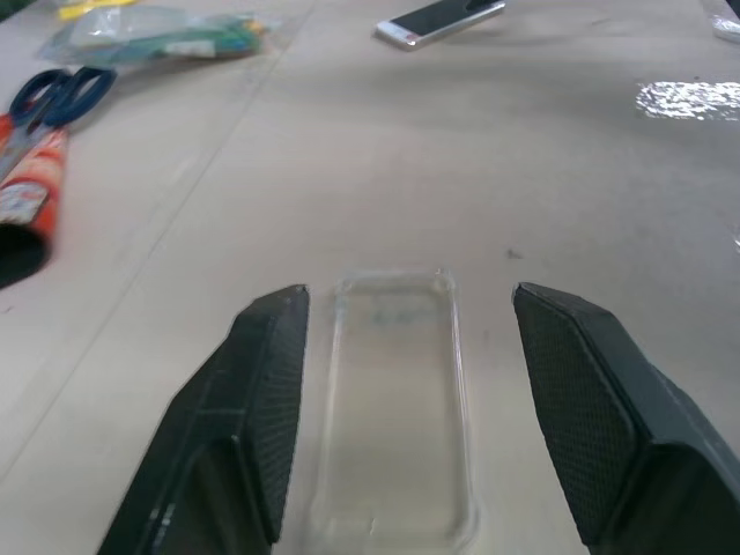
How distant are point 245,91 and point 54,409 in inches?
10.52

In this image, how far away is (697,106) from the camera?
0.924 feet

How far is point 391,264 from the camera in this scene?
226 millimetres

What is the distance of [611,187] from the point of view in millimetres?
243

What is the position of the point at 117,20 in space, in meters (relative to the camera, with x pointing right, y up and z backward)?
(-0.205, 0.211, -0.366)

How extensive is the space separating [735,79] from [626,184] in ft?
0.462

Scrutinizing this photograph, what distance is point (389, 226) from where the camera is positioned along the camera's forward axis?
24.4cm

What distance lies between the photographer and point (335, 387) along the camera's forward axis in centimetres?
18.8

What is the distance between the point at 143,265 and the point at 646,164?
0.934 ft

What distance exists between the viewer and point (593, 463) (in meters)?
0.067

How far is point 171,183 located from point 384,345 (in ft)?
0.619

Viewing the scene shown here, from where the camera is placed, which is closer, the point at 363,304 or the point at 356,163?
the point at 363,304

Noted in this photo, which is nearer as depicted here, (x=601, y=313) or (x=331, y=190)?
(x=601, y=313)

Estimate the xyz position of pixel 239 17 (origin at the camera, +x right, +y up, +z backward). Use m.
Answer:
(-0.114, 0.230, -0.396)

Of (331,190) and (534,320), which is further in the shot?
(331,190)

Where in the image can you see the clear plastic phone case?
(398,405)

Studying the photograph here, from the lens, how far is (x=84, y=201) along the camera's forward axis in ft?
0.951

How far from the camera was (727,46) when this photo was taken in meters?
0.323
